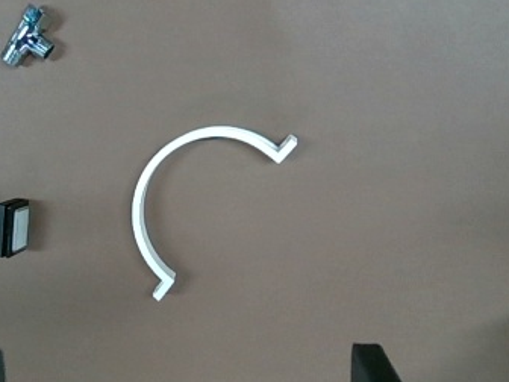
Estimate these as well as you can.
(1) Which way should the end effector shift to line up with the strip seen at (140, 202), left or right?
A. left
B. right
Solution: A
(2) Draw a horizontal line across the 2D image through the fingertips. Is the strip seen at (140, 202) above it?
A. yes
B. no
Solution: A
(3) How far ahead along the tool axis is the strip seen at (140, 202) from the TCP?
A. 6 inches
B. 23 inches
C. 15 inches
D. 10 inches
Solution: C
